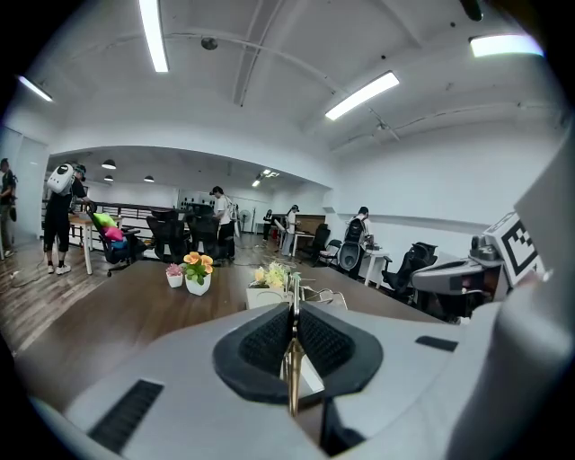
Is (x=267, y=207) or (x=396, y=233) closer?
(x=396, y=233)

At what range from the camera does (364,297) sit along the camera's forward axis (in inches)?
21.52

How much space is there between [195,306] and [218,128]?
3075mm

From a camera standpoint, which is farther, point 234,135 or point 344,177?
point 344,177

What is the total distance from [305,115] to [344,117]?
2.799 ft

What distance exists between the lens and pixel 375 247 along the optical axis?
236.7 centimetres

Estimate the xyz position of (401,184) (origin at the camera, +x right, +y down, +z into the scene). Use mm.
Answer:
(1990, -845, 1946)

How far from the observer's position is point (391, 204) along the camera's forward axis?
2128mm

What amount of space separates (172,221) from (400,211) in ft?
11.101

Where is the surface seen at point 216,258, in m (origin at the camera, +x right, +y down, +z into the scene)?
(-1.028, 0.372, 1.733)

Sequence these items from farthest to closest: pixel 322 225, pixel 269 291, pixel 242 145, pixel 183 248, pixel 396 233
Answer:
pixel 322 225
pixel 242 145
pixel 396 233
pixel 183 248
pixel 269 291

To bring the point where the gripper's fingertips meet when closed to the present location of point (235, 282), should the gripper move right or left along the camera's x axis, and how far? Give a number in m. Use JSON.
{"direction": "left", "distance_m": 0.240}

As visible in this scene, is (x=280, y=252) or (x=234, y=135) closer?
(x=234, y=135)

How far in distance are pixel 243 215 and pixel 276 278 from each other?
4.816 meters

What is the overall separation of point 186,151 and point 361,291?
3.279 meters

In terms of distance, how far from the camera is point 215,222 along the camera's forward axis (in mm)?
1623

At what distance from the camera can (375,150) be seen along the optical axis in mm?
2368

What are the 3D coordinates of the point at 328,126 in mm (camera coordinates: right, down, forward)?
(854, -2343, 2491)

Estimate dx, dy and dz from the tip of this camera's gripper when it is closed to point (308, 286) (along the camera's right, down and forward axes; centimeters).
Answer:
(8.1, 20.6, 50.4)

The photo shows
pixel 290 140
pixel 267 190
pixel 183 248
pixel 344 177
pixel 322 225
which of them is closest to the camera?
pixel 183 248

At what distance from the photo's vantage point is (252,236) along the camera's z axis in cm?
553.6

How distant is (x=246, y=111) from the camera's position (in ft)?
7.310

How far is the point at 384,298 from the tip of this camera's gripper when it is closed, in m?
0.677

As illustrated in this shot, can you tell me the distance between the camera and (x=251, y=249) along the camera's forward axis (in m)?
4.158

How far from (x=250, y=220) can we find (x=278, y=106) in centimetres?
381.0

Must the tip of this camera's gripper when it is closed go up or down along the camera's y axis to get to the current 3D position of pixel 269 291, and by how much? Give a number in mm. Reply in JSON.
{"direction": "down", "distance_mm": 145}

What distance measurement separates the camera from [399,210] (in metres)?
1.994
